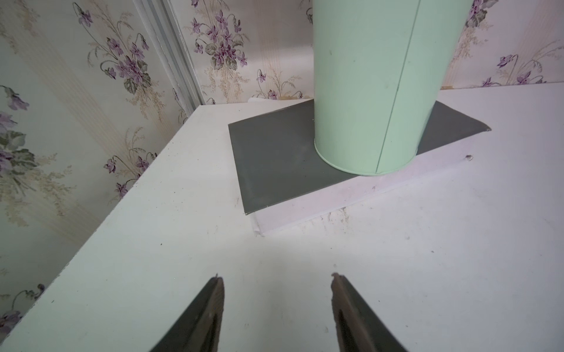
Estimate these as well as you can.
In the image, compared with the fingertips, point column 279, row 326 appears lower.
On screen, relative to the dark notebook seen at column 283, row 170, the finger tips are lower.
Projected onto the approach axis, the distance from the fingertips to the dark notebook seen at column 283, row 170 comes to 0.13 meters.
